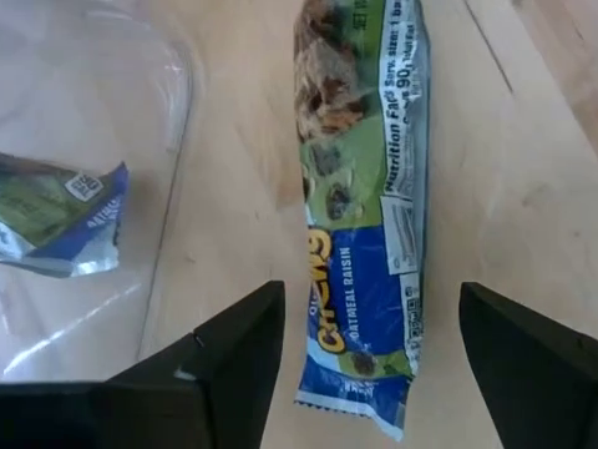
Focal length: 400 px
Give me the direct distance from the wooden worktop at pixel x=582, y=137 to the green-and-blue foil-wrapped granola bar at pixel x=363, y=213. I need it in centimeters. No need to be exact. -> 7
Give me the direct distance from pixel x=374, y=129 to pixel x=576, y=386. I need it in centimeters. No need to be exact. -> 7
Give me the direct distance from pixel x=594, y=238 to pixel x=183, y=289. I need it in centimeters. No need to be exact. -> 12
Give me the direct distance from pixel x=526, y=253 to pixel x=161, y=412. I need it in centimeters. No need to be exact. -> 10
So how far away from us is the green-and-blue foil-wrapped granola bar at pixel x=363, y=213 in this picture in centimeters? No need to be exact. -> 10
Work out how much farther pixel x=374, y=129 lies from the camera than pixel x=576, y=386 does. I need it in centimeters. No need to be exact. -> 4
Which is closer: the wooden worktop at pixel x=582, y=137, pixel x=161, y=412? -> pixel x=161, y=412
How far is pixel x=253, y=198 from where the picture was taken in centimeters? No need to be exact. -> 13
